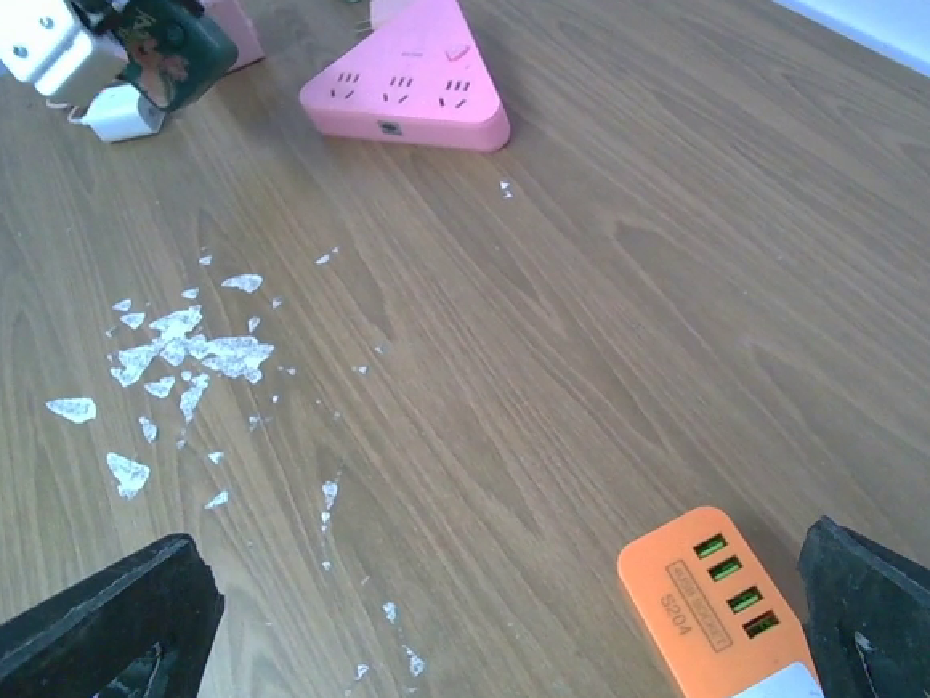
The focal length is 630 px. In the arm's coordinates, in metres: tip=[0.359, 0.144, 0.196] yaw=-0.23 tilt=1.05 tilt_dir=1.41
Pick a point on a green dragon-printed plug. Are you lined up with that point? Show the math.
Green dragon-printed plug: at (180, 53)
Spot straight below the gripper: (572, 690)
Offset right in the image ≈ -0.214 m
Offset up in the image ≈ 0.344 m
Image right, in the arm's axes = (cos(yaw), sin(yaw)) = (cos(-0.23), sin(-0.23)) = (0.974, -0.228)
Image up, in the arm's axes = (-sin(yaw), cos(yaw)) = (0.228, 0.974)
Move = offset right * image right + offset up * image up = -0.214 * (0.974, -0.228) + 0.344 * (0.228, 0.974) = (-0.130, 0.384) m
New position = tip + move = (0.359, 0.144) + (-0.130, 0.384) = (0.229, 0.528) m
Distance to move = sqrt((-0.130)^2 + 0.384^2) = 0.405 m
Lined up (within 0.02 m)? 0.405 >= 0.02, so no
